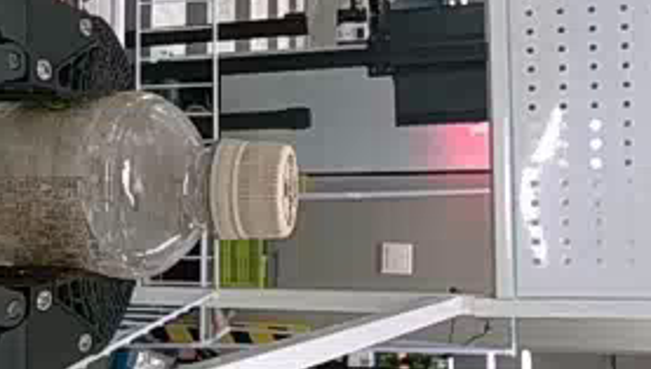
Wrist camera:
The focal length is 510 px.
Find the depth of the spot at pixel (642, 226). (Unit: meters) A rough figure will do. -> 0.42 meters
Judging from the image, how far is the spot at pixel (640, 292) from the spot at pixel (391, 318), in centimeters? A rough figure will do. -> 22 centimeters
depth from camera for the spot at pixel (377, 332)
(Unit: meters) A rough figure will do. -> 0.33 meters
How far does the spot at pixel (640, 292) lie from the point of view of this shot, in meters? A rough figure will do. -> 0.42 meters
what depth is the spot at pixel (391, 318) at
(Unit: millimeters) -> 346 millimeters
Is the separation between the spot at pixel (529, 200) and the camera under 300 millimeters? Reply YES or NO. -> NO
